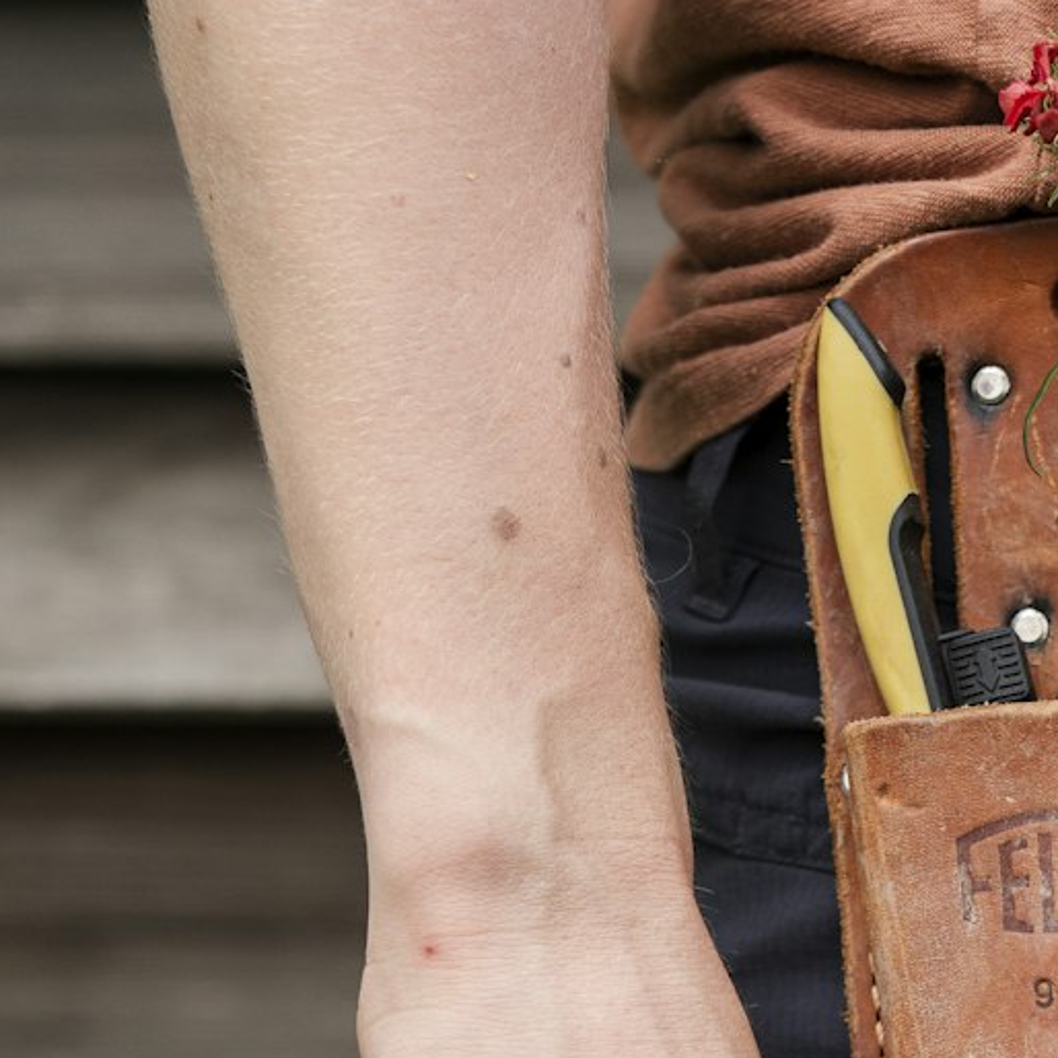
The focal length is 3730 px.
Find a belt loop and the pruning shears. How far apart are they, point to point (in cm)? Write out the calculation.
Belt loop: pixel (704, 507), depth ≈ 64.9 cm
Pruning shears: pixel (902, 525), depth ≈ 60.8 cm
Difference in the image plane ≈ 3.7 cm
Depth difference = 64.9 − 60.8 = 4.1 cm
Distance = √(difference in the image plane² + depth difference²) = √(3.7² + 4.1²) = 5.5 cm
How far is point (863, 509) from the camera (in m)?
0.605
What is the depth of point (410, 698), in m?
0.567
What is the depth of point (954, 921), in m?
0.597
